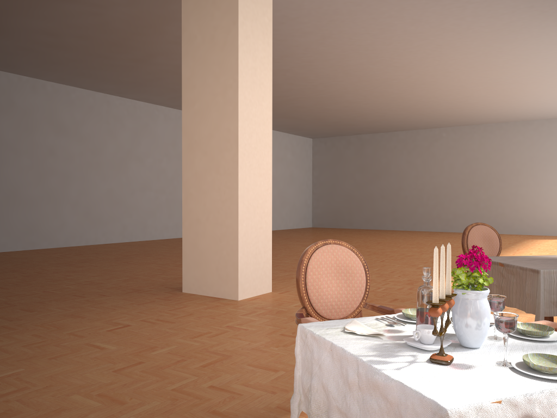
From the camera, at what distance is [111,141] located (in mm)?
13031

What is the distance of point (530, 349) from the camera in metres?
1.43

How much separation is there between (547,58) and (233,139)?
7.55 metres

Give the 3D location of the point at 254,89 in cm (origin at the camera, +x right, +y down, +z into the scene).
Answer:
(-28, -147, 565)

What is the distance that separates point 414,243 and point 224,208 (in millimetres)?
8873

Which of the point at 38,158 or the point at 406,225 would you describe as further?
the point at 406,225

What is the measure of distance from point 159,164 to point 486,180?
11615 mm

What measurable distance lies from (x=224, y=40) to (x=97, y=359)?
147 inches

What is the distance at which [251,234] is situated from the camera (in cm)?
564

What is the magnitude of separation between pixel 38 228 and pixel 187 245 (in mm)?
7136

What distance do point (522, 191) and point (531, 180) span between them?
1.51 feet

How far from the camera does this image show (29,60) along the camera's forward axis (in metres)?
9.86

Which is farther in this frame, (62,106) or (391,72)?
(62,106)

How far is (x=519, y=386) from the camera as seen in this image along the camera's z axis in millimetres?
1139

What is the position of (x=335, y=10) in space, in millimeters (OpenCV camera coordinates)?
(855, -3071, 7257)

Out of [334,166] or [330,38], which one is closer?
[330,38]

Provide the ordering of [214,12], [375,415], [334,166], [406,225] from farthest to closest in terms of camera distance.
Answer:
[334,166] → [406,225] → [214,12] → [375,415]

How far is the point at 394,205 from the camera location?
19.7 meters

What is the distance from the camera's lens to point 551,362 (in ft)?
4.19

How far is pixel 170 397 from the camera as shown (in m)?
2.76

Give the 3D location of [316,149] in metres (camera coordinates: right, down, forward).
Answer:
(1.72, -2.91, 21.66)

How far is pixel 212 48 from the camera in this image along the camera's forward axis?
5.62 m

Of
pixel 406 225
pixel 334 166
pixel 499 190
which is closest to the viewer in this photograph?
pixel 499 190
